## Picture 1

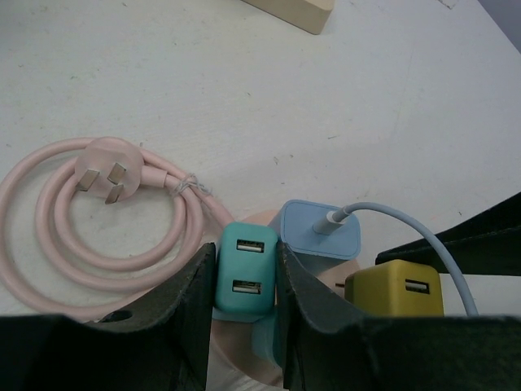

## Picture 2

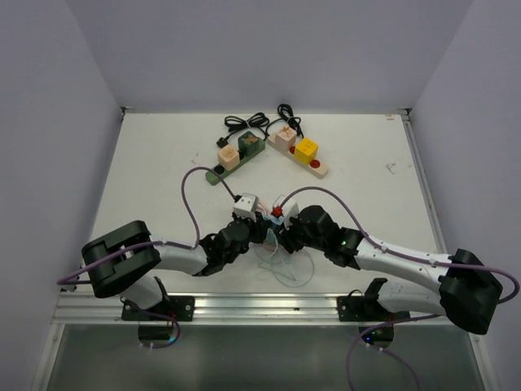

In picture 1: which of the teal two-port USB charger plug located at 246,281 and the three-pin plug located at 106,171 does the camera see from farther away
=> The farther one is the three-pin plug.
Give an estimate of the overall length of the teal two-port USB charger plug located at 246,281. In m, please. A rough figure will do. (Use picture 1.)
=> I'd say 0.04 m.
